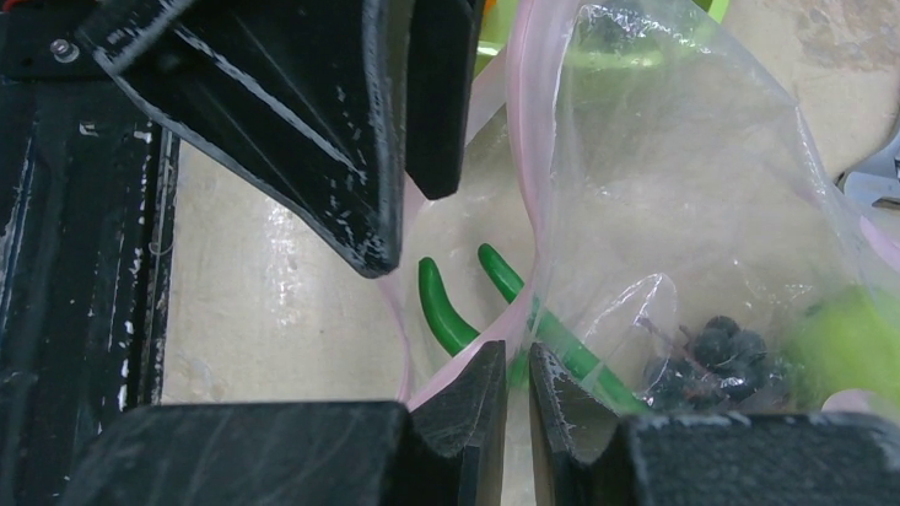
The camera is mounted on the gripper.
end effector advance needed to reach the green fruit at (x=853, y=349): 5.6 centimetres.
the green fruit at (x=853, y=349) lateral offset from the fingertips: 15.7 centimetres right.
